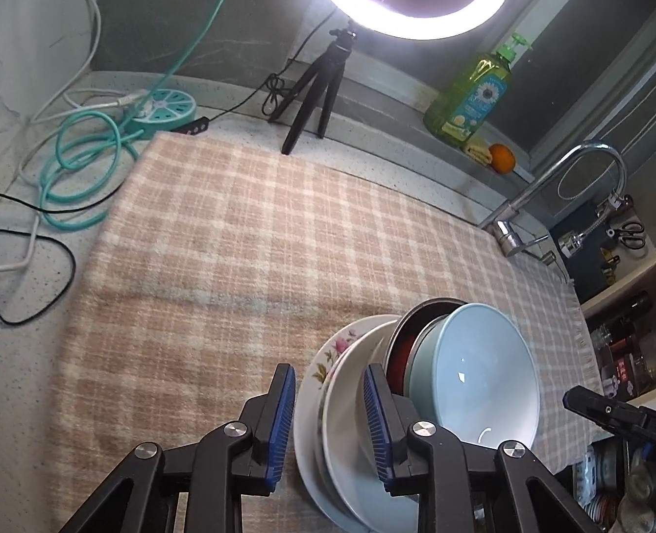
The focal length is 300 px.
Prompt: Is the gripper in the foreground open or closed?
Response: The gripper is open, with a clear gap between its two jaws.

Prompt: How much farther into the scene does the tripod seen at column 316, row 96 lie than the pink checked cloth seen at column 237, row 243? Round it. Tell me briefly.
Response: 4 inches.

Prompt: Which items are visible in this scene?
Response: The scene contains plates, bowls, a checked cloth, a faucet, a small tripod, a ring-shaped light, a green bottle, scissors and several cables.

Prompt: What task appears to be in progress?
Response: Handling or stacking dishes

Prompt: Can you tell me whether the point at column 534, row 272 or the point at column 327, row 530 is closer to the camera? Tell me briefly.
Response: The point at column 327, row 530.

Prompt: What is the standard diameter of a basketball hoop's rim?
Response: 18 inches (about 46 centimetres)

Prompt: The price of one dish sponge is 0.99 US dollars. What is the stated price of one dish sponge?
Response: The stated price of one dish sponge is 0.99 US dollars.

